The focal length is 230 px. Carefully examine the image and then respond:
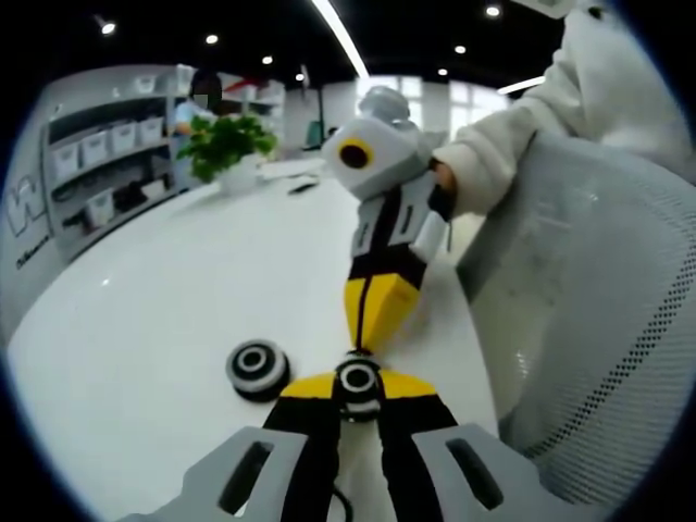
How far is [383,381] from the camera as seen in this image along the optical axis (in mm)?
100

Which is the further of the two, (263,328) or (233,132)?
(233,132)

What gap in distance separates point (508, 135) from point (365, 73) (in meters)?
5.088

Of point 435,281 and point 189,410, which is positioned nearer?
point 189,410

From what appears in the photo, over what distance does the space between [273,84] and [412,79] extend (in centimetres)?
278.6

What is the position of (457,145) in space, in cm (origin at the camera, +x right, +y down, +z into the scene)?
(10.9, -12.8, 20.2)

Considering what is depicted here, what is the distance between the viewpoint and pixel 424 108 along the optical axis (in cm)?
376.7

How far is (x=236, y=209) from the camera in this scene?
20.41 inches

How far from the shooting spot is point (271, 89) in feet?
10.102

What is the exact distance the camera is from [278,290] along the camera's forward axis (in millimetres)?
225

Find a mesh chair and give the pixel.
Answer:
[587, 326]

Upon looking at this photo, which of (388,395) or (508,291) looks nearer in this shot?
(388,395)

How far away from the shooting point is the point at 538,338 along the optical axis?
0.130 metres

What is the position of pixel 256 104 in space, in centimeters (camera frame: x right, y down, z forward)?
(-157.0, -261.3, 280.7)

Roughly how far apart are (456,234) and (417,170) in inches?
8.32

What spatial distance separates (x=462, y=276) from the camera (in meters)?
0.253

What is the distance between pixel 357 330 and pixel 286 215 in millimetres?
347

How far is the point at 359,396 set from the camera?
0.110 metres
